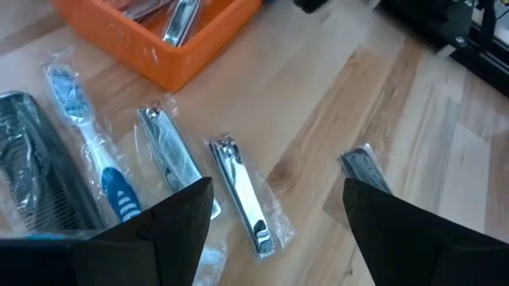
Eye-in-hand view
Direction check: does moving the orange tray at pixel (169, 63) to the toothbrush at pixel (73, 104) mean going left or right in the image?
left
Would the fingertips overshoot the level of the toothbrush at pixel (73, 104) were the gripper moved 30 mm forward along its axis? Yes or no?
no
